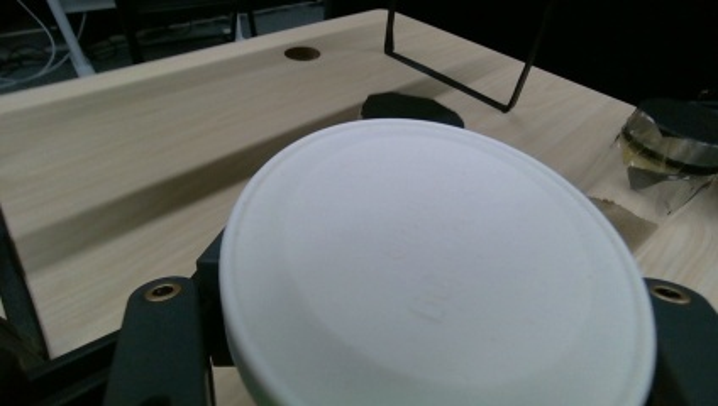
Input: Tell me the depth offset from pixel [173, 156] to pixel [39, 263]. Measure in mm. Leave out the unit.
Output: -86
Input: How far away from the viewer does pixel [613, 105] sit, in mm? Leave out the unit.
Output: 461
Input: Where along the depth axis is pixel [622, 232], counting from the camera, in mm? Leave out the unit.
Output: 249
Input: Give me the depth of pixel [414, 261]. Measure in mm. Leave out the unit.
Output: 71
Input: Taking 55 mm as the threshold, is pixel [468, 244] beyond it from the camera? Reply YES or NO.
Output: YES
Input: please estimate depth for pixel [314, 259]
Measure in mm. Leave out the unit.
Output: 71
